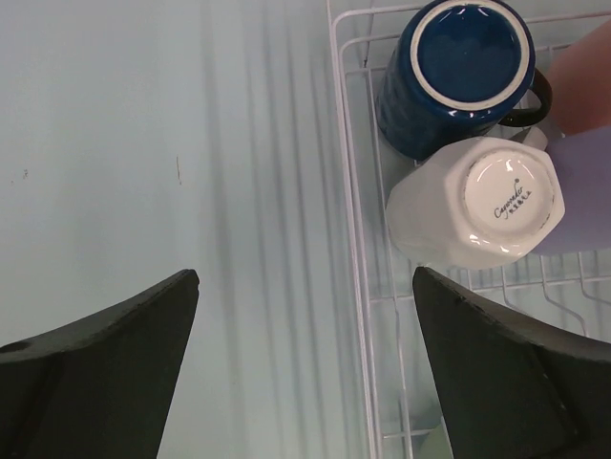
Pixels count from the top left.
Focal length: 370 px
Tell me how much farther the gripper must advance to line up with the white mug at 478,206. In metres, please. 0.05 m
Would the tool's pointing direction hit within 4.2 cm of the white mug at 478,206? Nope
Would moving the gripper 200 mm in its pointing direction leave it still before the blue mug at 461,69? Nope
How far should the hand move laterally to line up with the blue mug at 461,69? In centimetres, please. 9 cm right
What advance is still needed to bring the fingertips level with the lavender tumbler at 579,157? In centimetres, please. 8 cm
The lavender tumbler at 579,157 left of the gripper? Nope
